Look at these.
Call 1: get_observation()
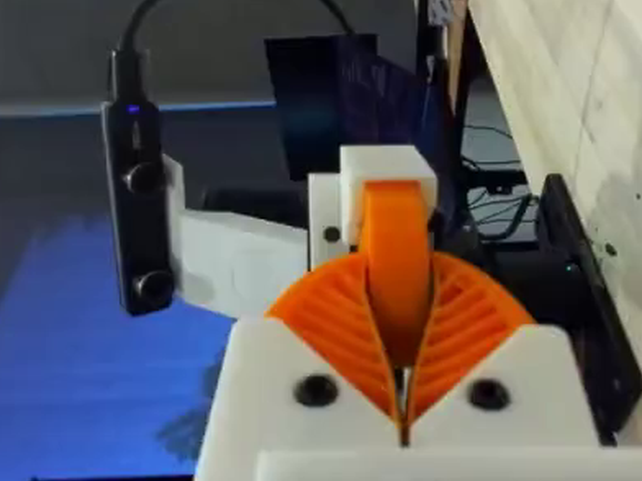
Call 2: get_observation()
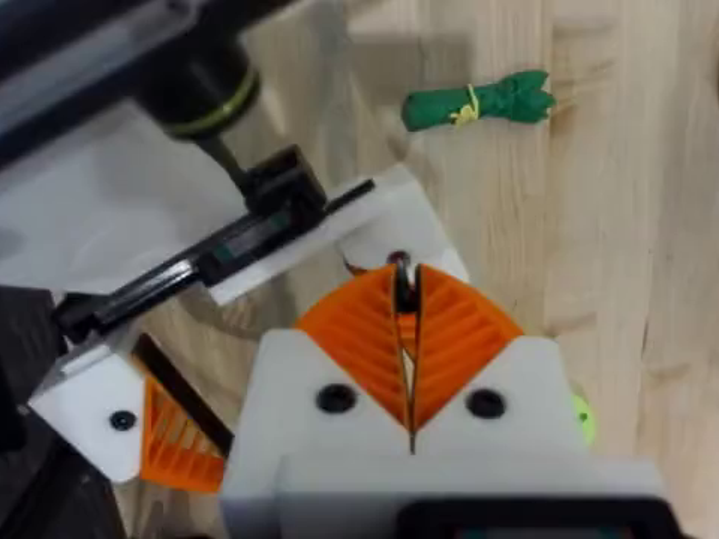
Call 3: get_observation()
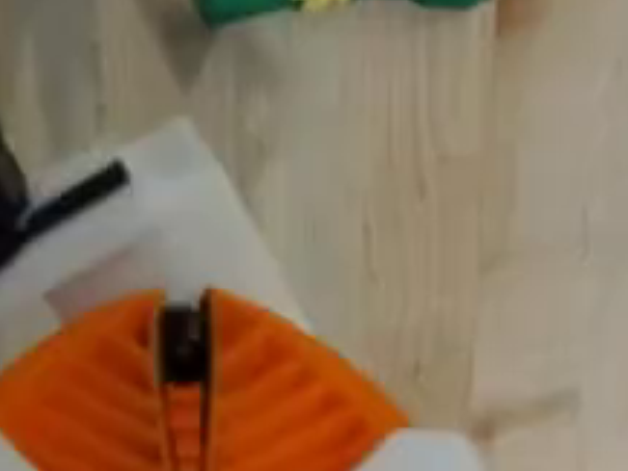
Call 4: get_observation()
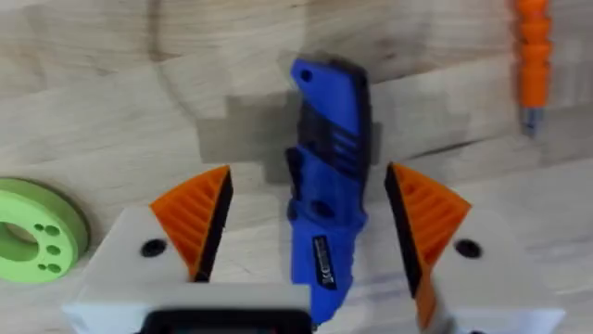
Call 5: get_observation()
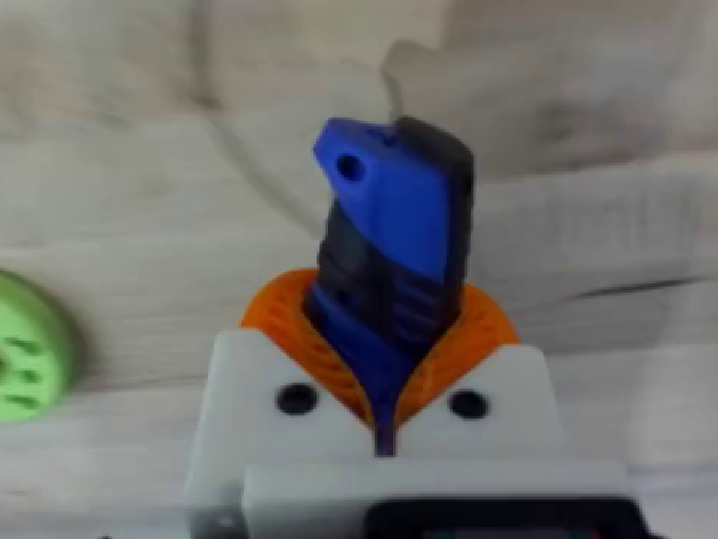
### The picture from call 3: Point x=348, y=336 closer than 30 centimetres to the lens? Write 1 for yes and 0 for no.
0

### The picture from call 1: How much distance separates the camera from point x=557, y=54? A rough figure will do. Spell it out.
Forty-seven centimetres.

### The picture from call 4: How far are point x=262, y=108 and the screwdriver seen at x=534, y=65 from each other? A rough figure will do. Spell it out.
Seventeen centimetres.

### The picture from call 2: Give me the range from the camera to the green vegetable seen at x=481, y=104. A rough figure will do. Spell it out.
Thirty-six centimetres.

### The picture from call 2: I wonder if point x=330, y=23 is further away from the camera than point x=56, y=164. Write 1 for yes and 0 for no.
1

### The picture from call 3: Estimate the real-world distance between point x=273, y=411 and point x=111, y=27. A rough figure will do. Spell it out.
Twenty-three centimetres.

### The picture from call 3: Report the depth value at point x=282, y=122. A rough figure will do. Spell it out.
Thirty-eight centimetres.

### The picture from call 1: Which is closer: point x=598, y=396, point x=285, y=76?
Point x=598, y=396.

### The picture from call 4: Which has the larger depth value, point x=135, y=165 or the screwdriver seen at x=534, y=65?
Point x=135, y=165.

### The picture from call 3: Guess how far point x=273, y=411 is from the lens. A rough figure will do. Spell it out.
Fifteen centimetres.

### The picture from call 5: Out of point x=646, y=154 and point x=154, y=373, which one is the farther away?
Point x=154, y=373.

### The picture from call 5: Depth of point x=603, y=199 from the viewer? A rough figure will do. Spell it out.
Twenty-three centimetres.

